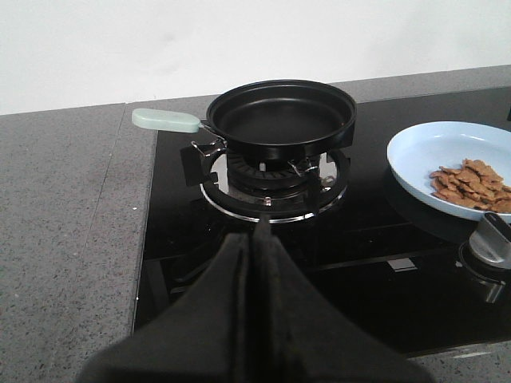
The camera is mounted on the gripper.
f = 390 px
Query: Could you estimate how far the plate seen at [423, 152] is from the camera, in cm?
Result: 49.5 cm.
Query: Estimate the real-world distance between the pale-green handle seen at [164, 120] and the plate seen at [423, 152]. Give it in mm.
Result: 323 mm.
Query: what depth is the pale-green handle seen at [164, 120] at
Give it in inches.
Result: 14.6 in.
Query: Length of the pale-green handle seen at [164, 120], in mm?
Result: 65 mm.
